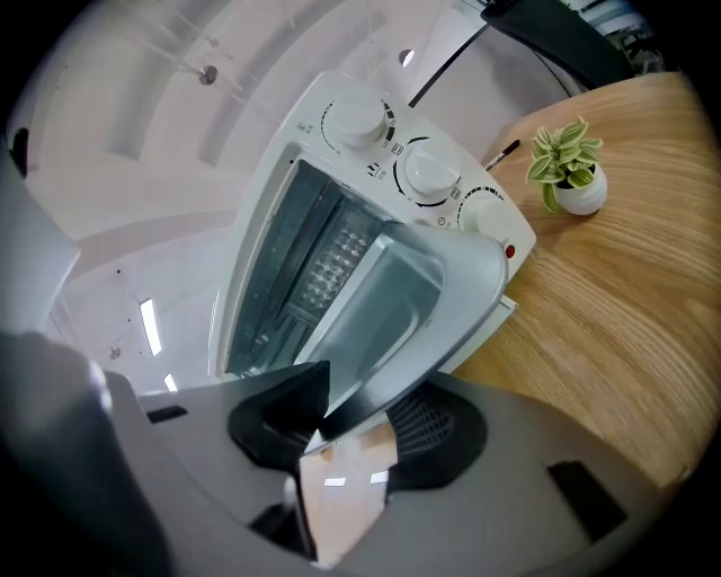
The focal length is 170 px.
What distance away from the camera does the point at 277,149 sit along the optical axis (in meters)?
0.103

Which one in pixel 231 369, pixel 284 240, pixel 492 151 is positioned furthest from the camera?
pixel 492 151

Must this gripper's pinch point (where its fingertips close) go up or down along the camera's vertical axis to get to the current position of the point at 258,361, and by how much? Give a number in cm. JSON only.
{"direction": "down", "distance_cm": 9.2}

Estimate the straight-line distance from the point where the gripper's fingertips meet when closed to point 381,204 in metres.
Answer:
0.115

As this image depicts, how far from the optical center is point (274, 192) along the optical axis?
0.393 ft

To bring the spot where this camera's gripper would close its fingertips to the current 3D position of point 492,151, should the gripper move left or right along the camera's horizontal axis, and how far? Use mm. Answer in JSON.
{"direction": "right", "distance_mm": 351}

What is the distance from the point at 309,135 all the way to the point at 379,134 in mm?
51

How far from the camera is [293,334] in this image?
0.371 m

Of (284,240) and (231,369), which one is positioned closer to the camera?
(284,240)

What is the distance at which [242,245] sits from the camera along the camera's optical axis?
0.428 ft

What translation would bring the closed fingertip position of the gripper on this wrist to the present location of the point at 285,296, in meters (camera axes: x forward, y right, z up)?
(0.271, -0.166, 0.015)

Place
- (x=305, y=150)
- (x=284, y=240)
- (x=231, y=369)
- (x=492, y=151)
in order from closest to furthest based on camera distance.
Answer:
(x=305, y=150) → (x=284, y=240) → (x=231, y=369) → (x=492, y=151)

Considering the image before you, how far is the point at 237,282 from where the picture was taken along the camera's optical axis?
146mm

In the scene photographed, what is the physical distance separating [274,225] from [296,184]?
4.3 cm

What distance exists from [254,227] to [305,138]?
0.083 meters

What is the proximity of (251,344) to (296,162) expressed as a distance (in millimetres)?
286

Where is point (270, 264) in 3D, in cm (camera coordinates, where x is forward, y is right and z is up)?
(17.9, -10.1, 1.9)

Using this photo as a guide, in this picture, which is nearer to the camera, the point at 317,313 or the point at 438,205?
the point at 438,205

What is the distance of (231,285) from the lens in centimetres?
14.5

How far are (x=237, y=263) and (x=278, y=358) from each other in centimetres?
23.2

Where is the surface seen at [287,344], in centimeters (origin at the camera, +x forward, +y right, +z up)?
(33.6, -15.4, -13.7)

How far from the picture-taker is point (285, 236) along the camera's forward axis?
0.172 m

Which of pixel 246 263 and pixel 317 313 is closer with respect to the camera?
pixel 246 263

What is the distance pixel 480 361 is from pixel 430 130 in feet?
0.702

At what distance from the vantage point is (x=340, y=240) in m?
0.373

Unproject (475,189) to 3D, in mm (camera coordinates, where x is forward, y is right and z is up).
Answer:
(110, 93, 72)

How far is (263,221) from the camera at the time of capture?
129 millimetres
